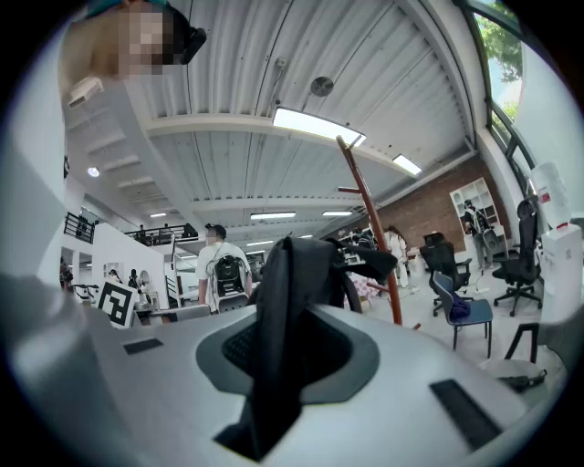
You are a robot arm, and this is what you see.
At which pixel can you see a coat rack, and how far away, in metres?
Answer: [370, 209], 0.5 m
